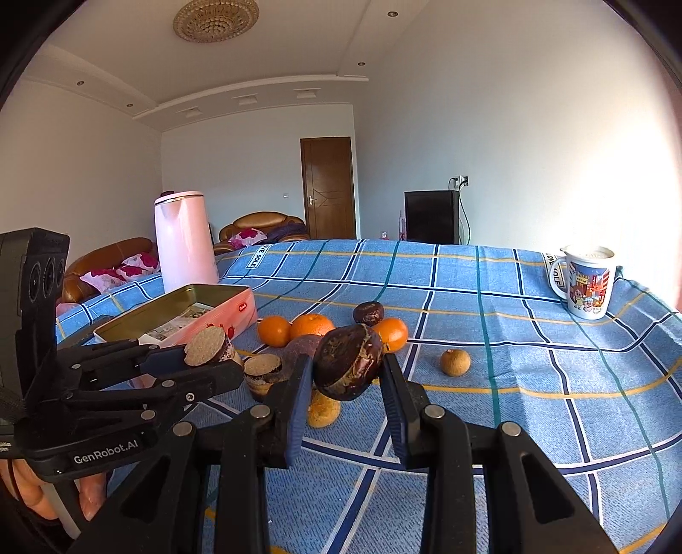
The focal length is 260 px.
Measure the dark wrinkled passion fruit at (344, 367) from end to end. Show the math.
Real size ≈ 3.7 cm
Opposite edges: (330, 398), (364, 324)
Size in the image = sqrt((364 - 330)^2 + (398 - 324)^2) = 81 px
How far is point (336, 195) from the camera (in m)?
4.381
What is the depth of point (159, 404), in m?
0.091
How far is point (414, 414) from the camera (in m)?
0.077
